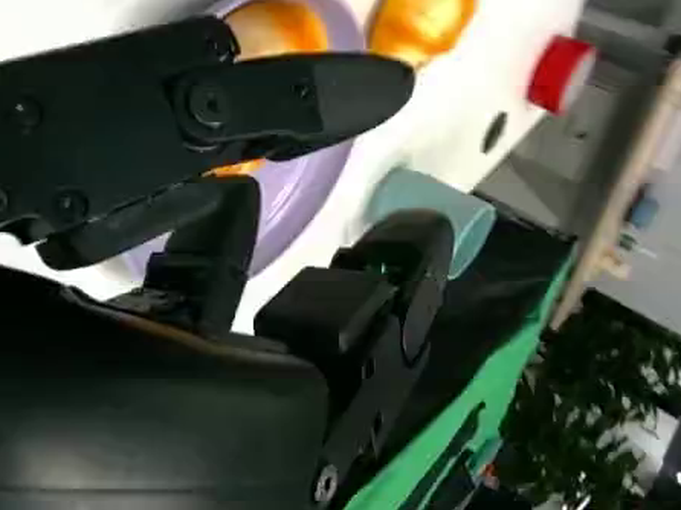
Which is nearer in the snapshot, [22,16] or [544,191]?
[22,16]

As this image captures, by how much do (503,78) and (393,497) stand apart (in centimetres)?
61.5

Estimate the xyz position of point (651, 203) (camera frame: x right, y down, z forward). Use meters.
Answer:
(1.150, -0.190, 2.201)

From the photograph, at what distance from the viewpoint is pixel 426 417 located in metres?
0.89

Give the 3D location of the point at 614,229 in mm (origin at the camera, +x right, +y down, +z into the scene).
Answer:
(1047, -97, 2279)

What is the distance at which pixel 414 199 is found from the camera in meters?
0.55

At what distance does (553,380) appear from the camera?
383.0 cm

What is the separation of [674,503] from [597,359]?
5.301ft

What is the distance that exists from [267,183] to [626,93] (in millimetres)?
1992

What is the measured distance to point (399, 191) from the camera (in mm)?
554

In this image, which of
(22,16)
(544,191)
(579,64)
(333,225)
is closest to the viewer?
(22,16)

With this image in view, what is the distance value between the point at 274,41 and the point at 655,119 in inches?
70.05

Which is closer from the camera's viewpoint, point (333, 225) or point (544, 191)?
point (333, 225)

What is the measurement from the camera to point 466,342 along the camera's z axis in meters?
0.99

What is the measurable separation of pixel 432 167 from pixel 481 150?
137 millimetres

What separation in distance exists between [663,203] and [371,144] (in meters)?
2.05

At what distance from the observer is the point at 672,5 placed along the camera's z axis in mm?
1849

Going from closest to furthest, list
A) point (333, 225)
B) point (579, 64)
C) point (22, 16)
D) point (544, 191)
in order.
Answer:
point (22, 16) → point (333, 225) → point (579, 64) → point (544, 191)

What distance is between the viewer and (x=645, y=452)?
4.05 m

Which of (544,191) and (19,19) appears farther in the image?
(544,191)

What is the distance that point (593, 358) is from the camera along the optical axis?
12.096ft

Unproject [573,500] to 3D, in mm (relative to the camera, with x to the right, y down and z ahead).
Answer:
(1555, 1641, 4020)

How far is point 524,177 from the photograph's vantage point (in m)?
2.42
